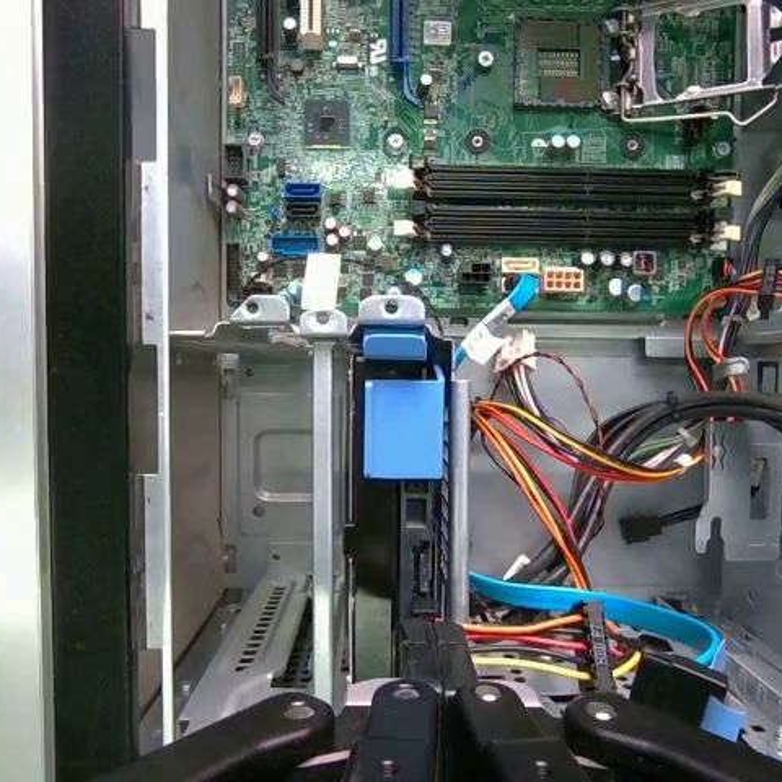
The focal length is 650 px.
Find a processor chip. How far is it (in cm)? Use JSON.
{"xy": [557, 69], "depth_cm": 31.0}
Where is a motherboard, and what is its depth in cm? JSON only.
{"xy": [442, 145], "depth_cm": 31.0}
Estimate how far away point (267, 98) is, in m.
0.306
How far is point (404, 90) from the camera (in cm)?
29.5
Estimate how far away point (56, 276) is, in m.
0.152
